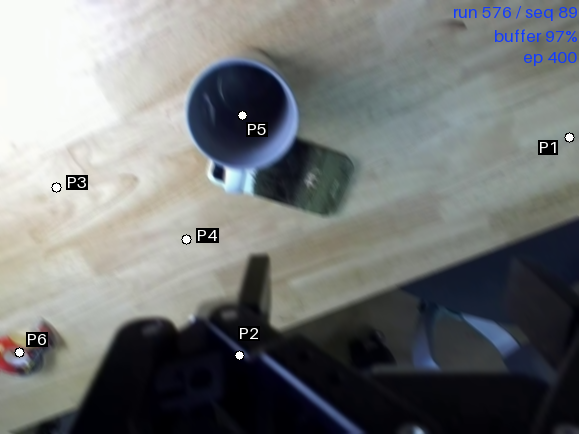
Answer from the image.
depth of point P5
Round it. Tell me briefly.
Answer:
Point P5 sits about 45cm away.
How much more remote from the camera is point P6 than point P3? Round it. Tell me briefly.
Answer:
8cm more distance.
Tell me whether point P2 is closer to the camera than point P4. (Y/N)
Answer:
Y
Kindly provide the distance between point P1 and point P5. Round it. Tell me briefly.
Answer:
37cm or so.
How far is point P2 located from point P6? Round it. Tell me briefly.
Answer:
Straight line: 58cm.
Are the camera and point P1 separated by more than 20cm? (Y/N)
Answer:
Y
